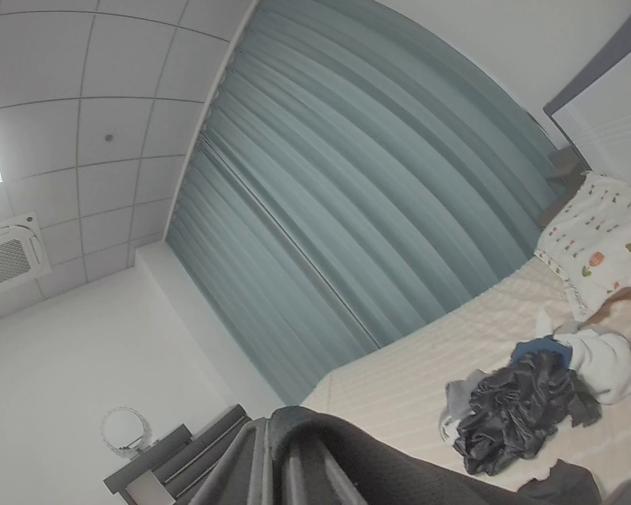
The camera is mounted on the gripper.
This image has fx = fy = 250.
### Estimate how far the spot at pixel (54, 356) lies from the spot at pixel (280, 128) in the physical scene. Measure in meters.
As the crow flies, the spot at pixel (280, 128) to the spot at pixel (54, 356) is 3.36 metres.

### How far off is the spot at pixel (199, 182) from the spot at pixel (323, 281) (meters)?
The vector from the spot at pixel (323, 281) to the spot at pixel (199, 182) has a length of 1.70 metres.

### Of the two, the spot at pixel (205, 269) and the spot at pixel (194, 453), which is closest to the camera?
Of the spot at pixel (205, 269) and the spot at pixel (194, 453), the one in front from the camera's view is the spot at pixel (194, 453).

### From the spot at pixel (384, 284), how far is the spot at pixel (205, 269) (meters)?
The direct distance between the spot at pixel (384, 284) and the spot at pixel (205, 269) works out to 2.11 metres.

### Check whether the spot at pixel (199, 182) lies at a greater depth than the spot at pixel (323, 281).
Yep.

